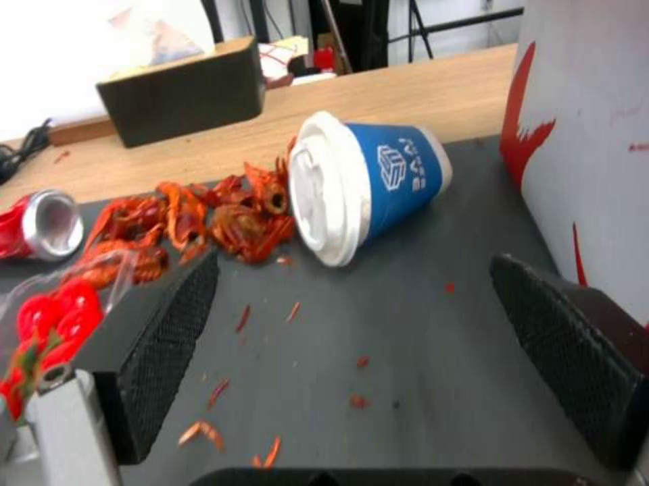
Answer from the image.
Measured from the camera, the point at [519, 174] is 11 in away.
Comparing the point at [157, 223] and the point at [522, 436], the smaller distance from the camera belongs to the point at [522, 436].
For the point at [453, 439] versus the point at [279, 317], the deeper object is the point at [279, 317].
